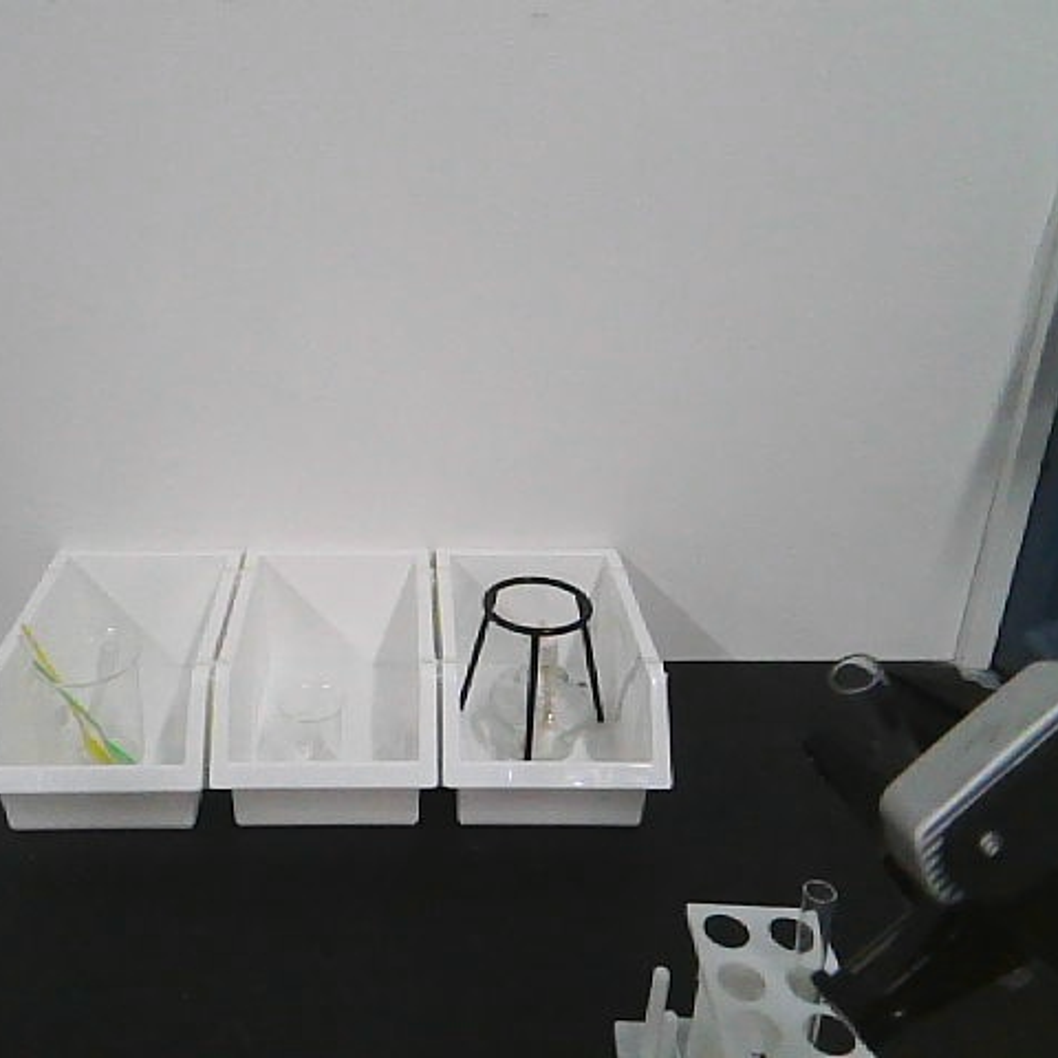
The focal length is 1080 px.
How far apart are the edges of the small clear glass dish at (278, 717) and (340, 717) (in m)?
0.050
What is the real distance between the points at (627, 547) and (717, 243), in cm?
25.5
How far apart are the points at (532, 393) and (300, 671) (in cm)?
31.1
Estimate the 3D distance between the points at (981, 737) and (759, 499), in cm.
63.7
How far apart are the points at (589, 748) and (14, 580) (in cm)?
50.2
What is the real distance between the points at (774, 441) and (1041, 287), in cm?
22.2
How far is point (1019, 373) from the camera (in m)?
0.853
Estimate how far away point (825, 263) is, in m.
0.831
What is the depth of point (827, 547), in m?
0.925
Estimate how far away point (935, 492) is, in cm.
90.5
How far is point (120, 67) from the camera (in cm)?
76.2
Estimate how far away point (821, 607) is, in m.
0.950
